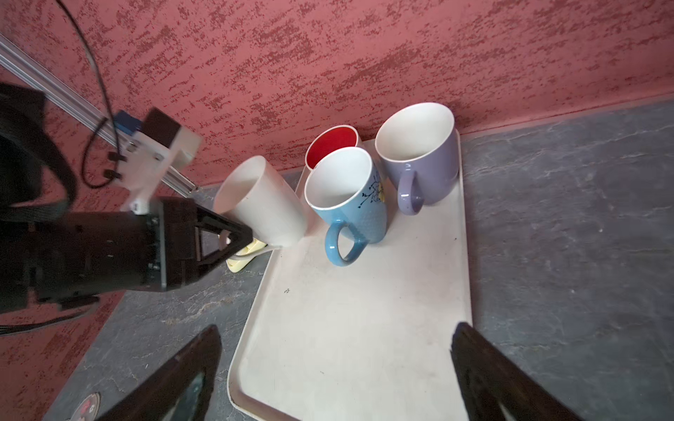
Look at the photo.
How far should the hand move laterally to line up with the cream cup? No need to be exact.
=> Left 83 mm.
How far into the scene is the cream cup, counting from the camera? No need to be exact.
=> About 267 mm.
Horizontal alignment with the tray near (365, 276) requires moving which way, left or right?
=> Right.
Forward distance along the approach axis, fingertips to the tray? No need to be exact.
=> About 161 mm.
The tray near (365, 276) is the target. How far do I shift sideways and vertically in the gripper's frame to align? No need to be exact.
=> Right 43 mm / down 118 mm.
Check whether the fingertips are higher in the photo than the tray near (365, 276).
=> No.
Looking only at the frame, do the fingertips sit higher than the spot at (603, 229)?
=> No.
